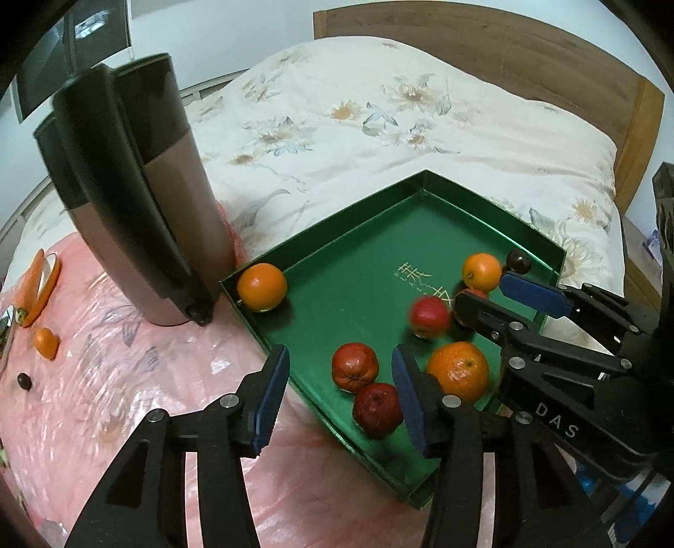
The spot at column 260, row 190 is how far from the spot at column 464, row 322? Give it in centimetres.
Answer:
30.4
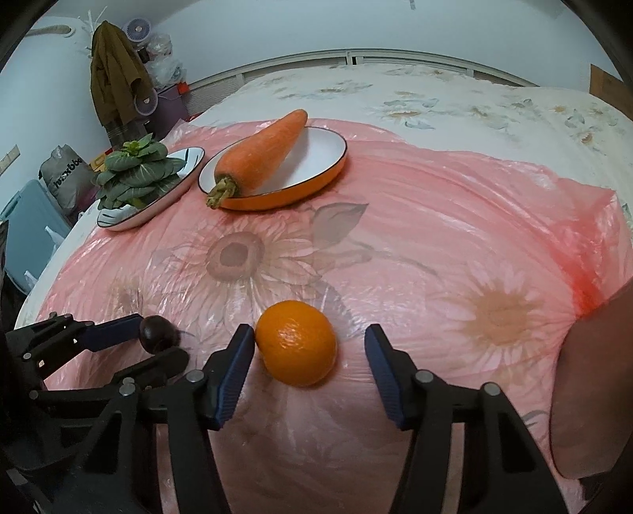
The spot at column 289, row 144 is how far from the spot at column 202, row 317? Give it in centimetres.
Answer:
19.9
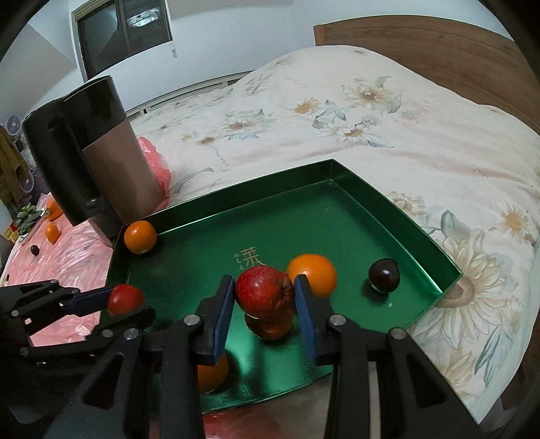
The spot at column 436, row 174 is how far from the spot at column 340, row 181? Give it in centimetres.
Answer:
17.0
